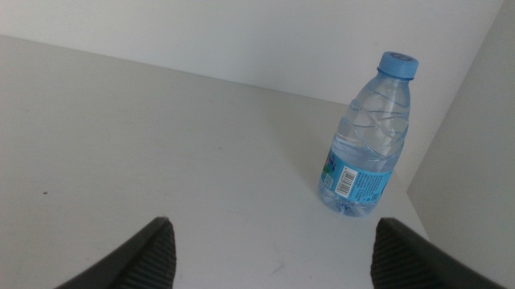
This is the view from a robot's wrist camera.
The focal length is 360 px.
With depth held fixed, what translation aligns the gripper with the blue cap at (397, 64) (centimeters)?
right: 11.4cm / up: 2.6cm
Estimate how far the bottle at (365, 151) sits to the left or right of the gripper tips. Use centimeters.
right: 9.7cm
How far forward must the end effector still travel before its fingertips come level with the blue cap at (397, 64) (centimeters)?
~22.1cm
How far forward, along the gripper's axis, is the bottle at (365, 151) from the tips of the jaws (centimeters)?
~22.8cm
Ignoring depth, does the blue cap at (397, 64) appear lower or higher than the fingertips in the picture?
higher
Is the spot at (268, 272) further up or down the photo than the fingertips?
down
